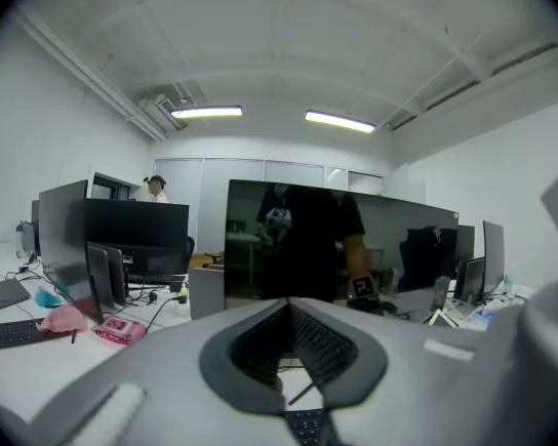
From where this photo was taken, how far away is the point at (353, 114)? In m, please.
2.725 m
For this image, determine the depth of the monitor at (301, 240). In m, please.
0.274 m
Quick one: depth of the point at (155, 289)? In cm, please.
66.6 cm
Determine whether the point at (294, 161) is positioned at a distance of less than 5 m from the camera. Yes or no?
Yes
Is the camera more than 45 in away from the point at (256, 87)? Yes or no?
Yes
